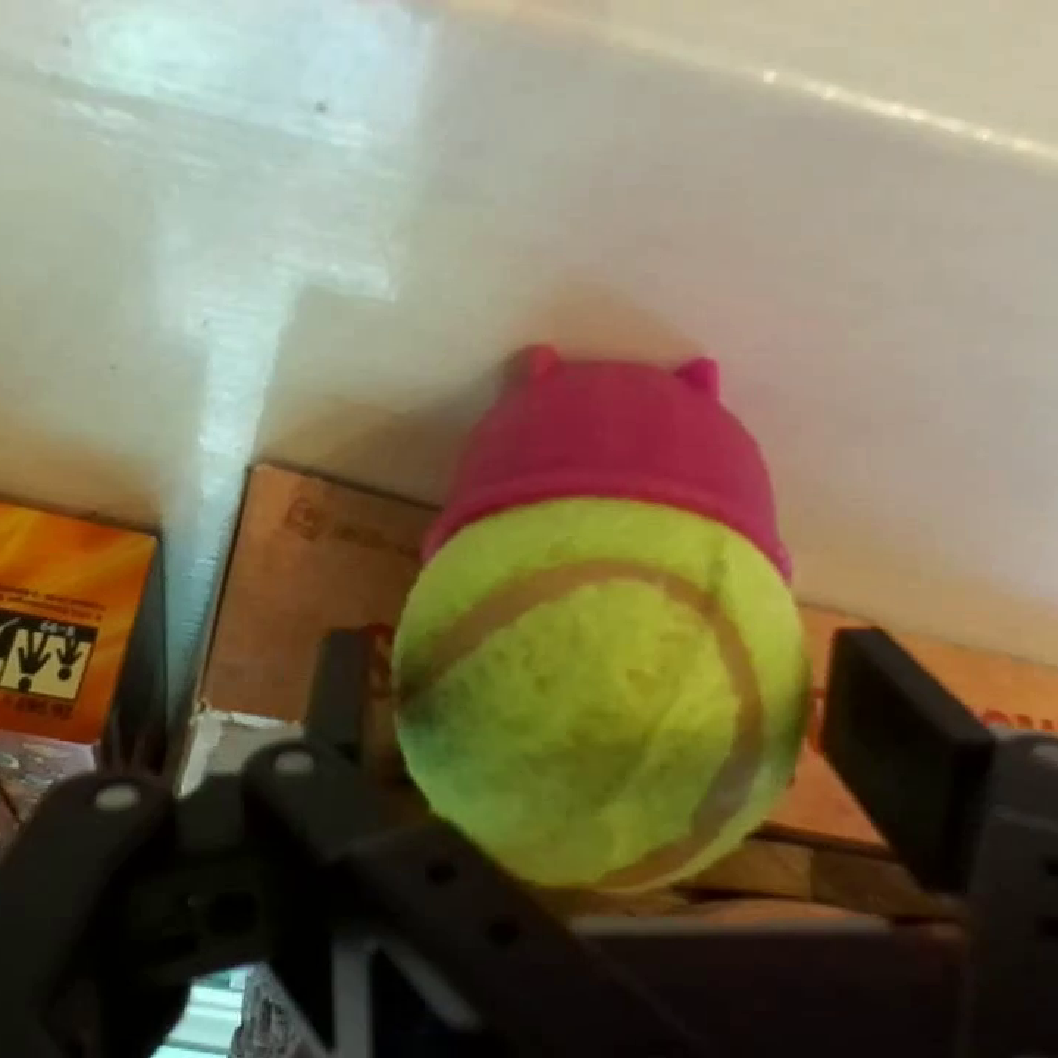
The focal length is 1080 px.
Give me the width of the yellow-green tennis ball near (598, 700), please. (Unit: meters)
roughly 0.061 m
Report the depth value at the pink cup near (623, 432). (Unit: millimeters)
roughly 167 mm
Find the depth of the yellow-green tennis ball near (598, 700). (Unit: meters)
roughly 0.152 m
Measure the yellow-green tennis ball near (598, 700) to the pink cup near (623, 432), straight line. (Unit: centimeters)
roughly 4.2 cm
